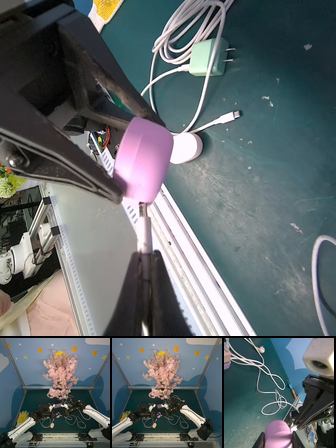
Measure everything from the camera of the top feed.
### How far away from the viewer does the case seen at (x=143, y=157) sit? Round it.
9 cm

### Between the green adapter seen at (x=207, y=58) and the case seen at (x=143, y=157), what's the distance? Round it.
23 cm

